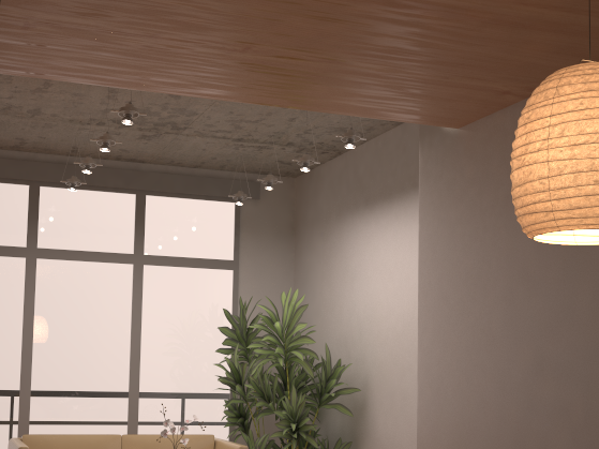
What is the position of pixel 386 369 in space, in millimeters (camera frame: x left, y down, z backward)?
(-701, 1173, -7633)

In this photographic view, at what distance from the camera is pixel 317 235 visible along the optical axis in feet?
30.2

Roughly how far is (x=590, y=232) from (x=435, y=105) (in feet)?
7.95

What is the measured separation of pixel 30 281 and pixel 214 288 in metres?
1.80

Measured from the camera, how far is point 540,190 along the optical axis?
241 cm

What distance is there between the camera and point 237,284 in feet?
31.1

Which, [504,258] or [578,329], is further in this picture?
[504,258]

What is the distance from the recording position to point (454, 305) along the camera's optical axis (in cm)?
535

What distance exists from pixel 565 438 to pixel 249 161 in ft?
17.5

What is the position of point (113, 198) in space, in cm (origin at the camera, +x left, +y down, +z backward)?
(181, -25, -915)

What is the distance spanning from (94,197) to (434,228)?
443cm

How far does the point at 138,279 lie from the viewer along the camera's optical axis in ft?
29.9

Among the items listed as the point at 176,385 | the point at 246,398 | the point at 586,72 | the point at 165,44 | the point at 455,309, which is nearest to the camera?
the point at 586,72

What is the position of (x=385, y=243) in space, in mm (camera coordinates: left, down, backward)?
(-704, 163, -7834)

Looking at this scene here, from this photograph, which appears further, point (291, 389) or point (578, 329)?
point (291, 389)

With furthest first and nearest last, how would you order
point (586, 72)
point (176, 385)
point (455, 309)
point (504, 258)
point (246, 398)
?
point (176, 385) > point (246, 398) > point (455, 309) > point (504, 258) > point (586, 72)

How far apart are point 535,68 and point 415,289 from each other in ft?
10.3

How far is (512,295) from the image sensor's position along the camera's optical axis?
4.83m

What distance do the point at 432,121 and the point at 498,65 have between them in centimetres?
98

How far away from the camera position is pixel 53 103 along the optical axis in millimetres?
7262

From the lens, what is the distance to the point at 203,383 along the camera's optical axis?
922cm

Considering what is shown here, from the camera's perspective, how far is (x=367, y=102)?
498cm

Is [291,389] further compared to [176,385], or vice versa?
[176,385]
